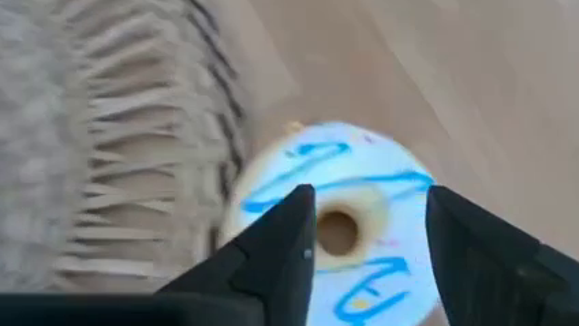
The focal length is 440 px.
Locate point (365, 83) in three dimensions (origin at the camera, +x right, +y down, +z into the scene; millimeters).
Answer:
(36, -37, 205)

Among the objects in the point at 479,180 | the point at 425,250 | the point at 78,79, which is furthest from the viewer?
the point at 78,79

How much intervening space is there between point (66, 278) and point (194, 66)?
103mm

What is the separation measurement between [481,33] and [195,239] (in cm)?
16.5

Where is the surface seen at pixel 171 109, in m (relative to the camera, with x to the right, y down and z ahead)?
(-0.052, -0.024, 0.202)

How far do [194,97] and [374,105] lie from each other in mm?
82

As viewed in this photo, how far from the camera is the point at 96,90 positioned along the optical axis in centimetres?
20.8

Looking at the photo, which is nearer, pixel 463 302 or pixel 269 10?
pixel 463 302

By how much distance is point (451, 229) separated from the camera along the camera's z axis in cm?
8.7

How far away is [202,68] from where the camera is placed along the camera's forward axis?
209 mm

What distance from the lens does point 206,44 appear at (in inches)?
8.40

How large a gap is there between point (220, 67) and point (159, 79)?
28 mm

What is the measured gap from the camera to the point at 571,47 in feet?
0.670

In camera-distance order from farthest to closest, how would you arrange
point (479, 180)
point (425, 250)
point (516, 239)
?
point (479, 180) > point (425, 250) > point (516, 239)

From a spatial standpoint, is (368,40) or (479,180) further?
(368,40)

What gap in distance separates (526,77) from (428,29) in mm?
52

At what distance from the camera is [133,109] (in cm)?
20.3

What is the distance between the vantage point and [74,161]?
0.196 meters

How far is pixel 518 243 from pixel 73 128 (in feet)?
0.614

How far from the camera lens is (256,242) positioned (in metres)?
0.075

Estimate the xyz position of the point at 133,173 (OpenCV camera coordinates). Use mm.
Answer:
(-65, 4, 193)

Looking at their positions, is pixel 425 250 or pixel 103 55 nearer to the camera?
pixel 425 250

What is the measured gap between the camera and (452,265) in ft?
0.285
